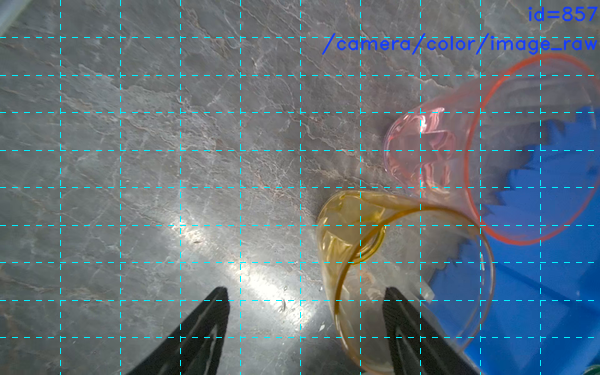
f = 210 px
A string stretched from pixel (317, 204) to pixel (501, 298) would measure 15.3 cm.
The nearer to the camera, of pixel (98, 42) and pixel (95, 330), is pixel (98, 42).
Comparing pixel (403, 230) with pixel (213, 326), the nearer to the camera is pixel (213, 326).
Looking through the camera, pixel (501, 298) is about 15.8 cm away.
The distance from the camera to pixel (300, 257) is 18.5 cm.
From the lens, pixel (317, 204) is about 18.0 cm away.
